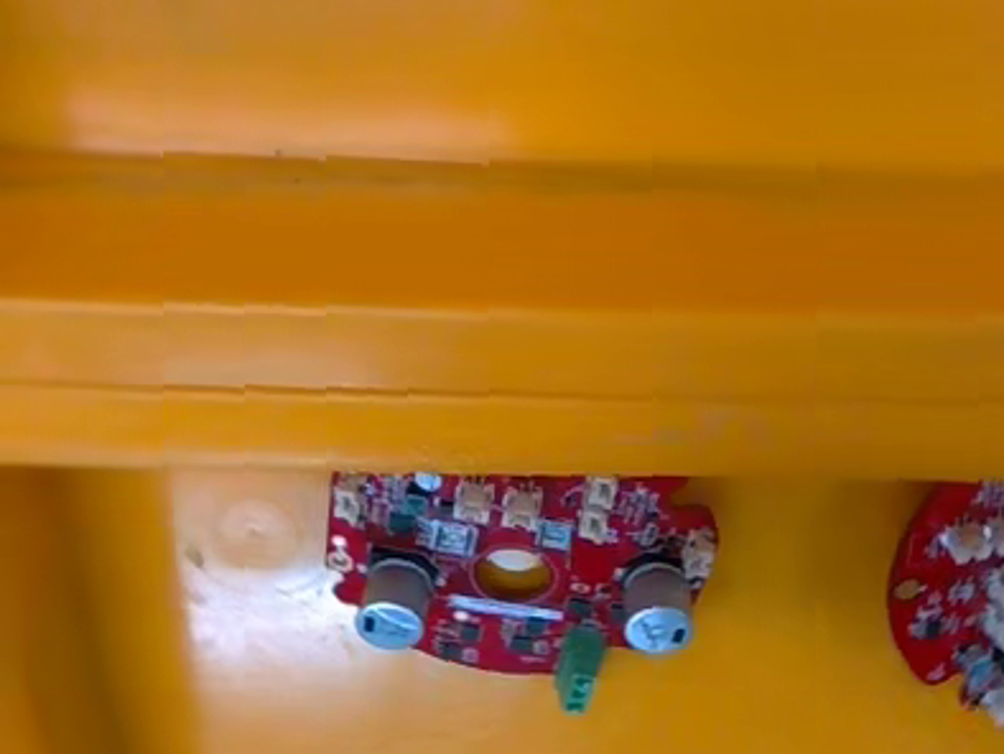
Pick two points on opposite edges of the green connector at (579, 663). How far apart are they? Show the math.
True size ≈ 2.1 cm
Opposite edges: (566, 711), (589, 628)
Size in pixels = √((589 - 566)² + (711 - 628)²) = 86 px
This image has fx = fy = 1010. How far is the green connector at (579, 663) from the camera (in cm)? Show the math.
Depth = focal length · true size / size in pixels = 1010 · 2.1 / 86 = 24.7 cm
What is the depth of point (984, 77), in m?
0.202
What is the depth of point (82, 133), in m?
0.206
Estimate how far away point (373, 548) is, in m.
0.241
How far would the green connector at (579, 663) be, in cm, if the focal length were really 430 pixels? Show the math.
Depth = focal length · true size / size in pixels = 430 · 2.1 / 86 = 10.5 cm
